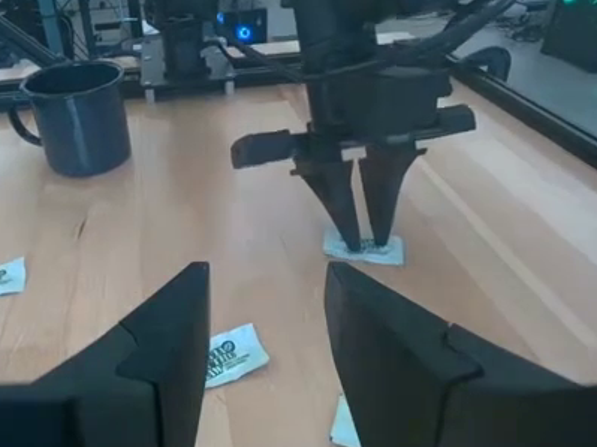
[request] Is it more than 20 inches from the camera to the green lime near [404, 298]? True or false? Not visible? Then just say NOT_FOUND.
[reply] NOT_FOUND
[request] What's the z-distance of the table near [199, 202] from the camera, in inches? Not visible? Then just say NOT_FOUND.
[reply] 17.3 inches
